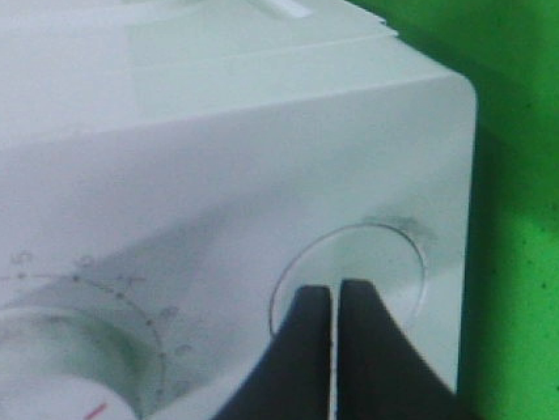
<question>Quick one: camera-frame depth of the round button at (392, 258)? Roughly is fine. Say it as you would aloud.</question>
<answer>Five inches</answer>
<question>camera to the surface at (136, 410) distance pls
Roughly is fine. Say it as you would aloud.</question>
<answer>Four inches</answer>
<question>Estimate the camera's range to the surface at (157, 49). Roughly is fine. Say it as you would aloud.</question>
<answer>Six inches</answer>
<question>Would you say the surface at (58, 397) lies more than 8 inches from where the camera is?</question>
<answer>No</answer>
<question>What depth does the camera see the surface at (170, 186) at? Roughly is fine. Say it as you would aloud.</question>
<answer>Four inches</answer>
